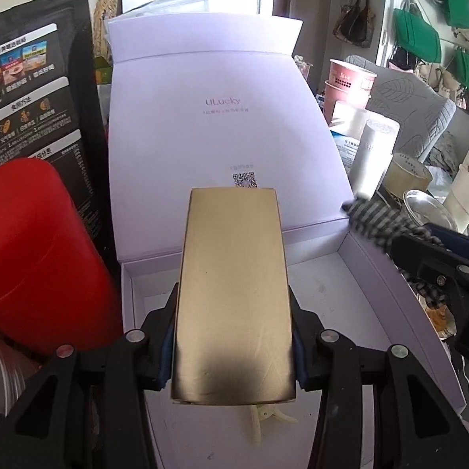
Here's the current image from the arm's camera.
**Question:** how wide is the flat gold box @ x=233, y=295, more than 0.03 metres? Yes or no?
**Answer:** yes

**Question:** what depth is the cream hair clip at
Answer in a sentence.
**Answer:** The range from the camera to the cream hair clip is 0.126 metres.

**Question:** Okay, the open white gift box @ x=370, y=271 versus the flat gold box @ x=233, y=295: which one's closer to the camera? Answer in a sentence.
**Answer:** Looking at the open white gift box @ x=370, y=271 and the flat gold box @ x=233, y=295, what sits nearer the lens is the flat gold box.

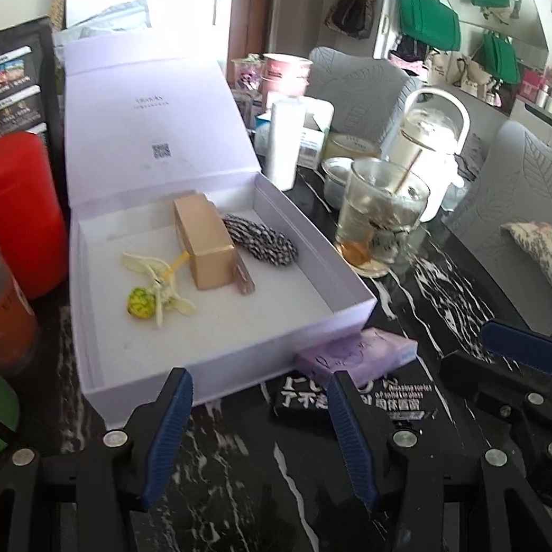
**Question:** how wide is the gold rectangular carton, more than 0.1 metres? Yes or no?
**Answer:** no

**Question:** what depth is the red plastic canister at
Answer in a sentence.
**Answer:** The range from the camera to the red plastic canister is 0.209 metres.

